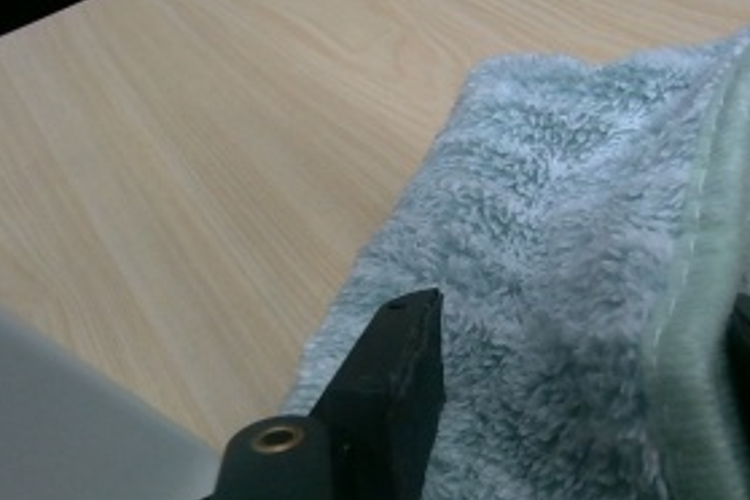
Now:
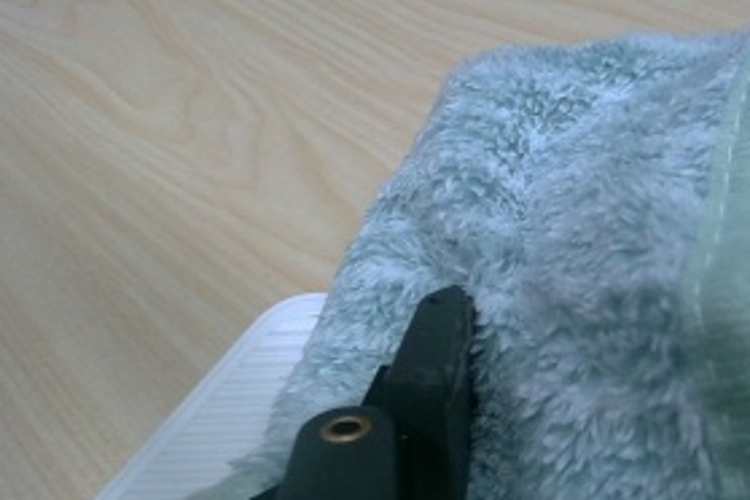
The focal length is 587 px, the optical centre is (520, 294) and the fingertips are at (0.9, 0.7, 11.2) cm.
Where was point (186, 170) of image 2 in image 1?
[400, 102]
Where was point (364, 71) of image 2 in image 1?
[546, 33]
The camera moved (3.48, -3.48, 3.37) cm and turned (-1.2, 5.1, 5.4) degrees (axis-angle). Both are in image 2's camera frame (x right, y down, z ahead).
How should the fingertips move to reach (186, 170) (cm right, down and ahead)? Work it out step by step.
Same point in image 1: (400, 102)
Lens distortion: small
With the camera's turn undone = (400, 102) rotated by (1.2, -5.1, -5.4) degrees = (325, 99)
Shift in x = 325 − 186 = 139 px
Pixels from centre = 325 − 520 = -195 px
Depth = (focal length × move right − pixels from centre × move ahead) / shift = (587 × 3.48 − (-195) × 3.37) / 139 = (2042.76 − (-657.15)) / 139 = 2699.91 / 139 = 19.4 cm
Right of the camera = (x − centre x) × depth / focal length = (186 − 520) × 19.4 / 587 = -11.0 cm
Down from the camera = (y − centre y) × depth / focal length = (170 − 294) × 19.4 / 587 = -4.1 cm
Offset = (right, down, depth) − fingertips = (-11.0, -4.1, 19.4) − (0.9, 0.7, 11.2) = (-11.9, -4.8, 8.2) cm
Between the fingers? no
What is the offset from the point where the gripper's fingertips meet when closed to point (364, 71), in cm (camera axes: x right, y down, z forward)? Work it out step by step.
Same point in image 1: (546, 33)
Lens distortion: small
With the camera's turn undone = (546, 33) rotated by (1.2, -5.1, -5.4) degrees = (468, 19)
Shift in x = 468 − 364 = 104 px
Pixels from centre = 468 − 520 = -52 px
Depth = (focal length × move right − pixels from centre × move ahead) / shift = (587 × 3.48 − (-52) × 3.37) / 104 = (2042.76 − (-175.24)) / 104 = 2218 / 104 = 21.3 cm
Right of the camera = (x − centre x) × depth / focal length = (364 − 520) × 21.3 / 587 = -5.7 cm
Down from the camera = (y − centre y) × depth / focal length = (71 − 294) × 21.3 / 587 = -8.1 cm
Offset = (right, down, depth) − fingertips = (-5.7, -8.1, 21.3) − (0.9, 0.7, 11.2) = (-6.6, -8.8, 10.1) cm
Between the fingers? no
